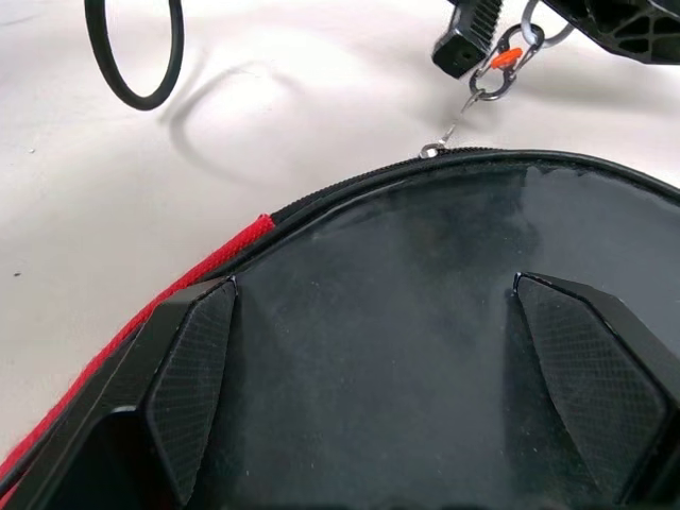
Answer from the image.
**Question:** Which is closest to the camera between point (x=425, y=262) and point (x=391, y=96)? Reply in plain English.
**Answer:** That's point (x=425, y=262).

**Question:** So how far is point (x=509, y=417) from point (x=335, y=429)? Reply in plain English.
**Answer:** Around 37 mm, point to point.

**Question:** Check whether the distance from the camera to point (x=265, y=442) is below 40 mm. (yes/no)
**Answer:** No.

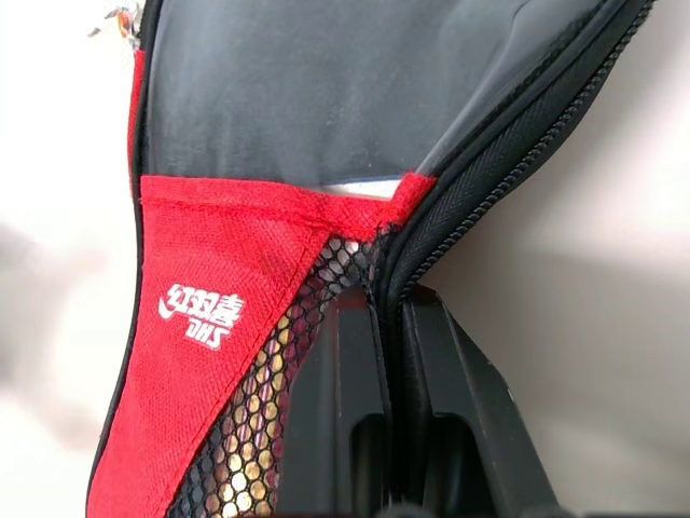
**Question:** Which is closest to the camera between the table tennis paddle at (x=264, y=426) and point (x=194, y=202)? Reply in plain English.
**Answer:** That's the table tennis paddle at (x=264, y=426).

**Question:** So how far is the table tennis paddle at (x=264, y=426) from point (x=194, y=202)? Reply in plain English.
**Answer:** Around 69 mm, point to point.

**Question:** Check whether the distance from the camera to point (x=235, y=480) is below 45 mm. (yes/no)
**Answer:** No.

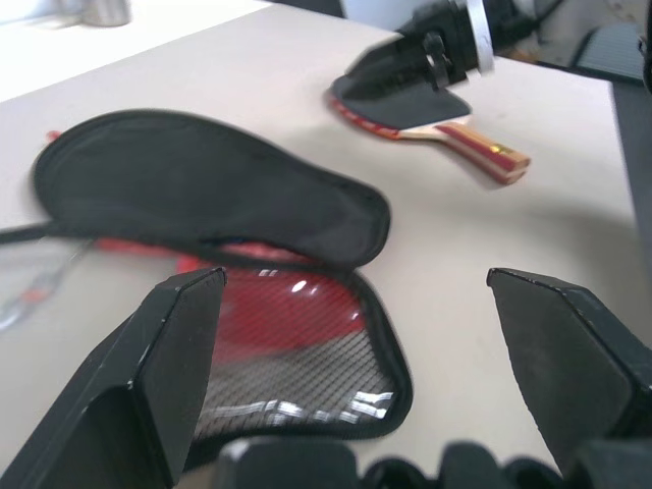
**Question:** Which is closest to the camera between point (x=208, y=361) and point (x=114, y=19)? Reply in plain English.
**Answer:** That's point (x=208, y=361).

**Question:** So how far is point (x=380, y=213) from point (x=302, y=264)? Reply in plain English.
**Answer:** Around 91 mm, point to point.

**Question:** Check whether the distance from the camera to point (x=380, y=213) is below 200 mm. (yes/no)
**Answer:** No.

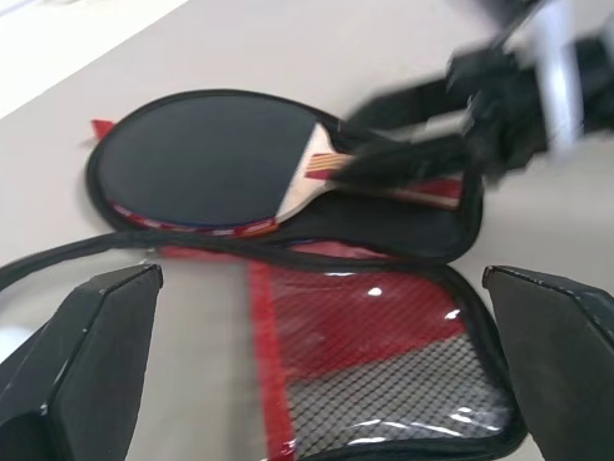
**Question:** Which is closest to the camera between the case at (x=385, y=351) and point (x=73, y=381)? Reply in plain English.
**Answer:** That's point (x=73, y=381).

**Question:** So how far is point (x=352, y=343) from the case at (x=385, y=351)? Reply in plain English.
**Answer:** Around 16 mm, point to point.

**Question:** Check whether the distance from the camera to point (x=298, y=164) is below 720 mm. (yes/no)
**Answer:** Yes.

